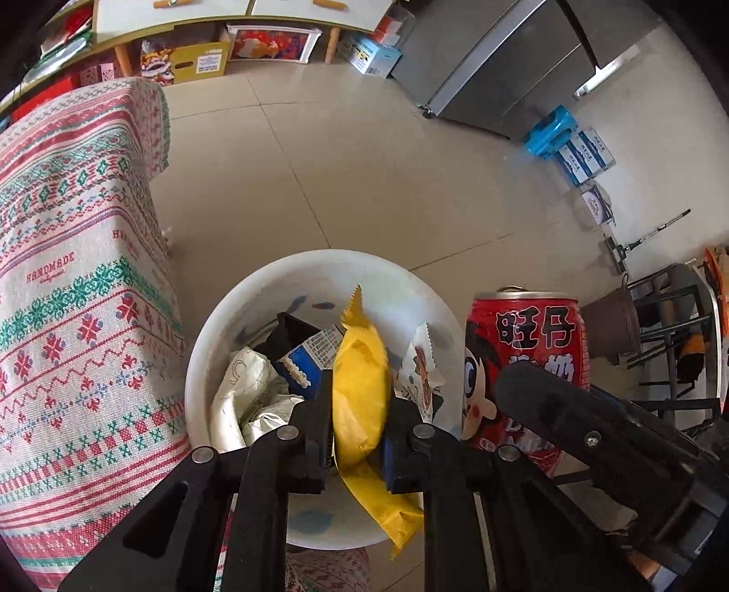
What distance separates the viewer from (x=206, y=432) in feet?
0.41

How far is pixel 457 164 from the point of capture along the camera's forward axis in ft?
3.10

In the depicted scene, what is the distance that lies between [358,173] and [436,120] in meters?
0.67

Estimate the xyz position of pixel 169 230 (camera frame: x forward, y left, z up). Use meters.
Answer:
(0.436, 0.331, 0.146)

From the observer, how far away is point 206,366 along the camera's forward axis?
13.7 cm

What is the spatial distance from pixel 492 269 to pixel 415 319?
710 mm

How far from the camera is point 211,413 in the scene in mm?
133

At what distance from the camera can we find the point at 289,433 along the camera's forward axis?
73mm

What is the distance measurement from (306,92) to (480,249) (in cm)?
73.2

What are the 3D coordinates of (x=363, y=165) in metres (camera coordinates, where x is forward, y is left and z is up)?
(0.702, -0.022, 0.381)

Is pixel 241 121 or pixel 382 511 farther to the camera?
pixel 241 121

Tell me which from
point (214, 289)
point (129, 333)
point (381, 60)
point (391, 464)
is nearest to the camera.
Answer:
point (391, 464)

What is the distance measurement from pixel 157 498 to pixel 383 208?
0.70m

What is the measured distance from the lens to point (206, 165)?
505 millimetres

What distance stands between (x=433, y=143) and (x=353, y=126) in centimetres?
34.5

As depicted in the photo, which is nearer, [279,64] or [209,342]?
[209,342]

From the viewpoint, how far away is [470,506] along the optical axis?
47 mm

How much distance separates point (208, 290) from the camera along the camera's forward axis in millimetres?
443

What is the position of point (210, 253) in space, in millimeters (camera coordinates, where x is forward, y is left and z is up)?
(461, 250, 101)

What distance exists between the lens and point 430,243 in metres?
0.71

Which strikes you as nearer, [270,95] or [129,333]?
[129,333]

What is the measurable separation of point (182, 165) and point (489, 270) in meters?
0.83

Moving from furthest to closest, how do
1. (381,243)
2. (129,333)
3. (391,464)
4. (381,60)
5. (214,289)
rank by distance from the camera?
(381,60) > (381,243) > (214,289) > (129,333) > (391,464)
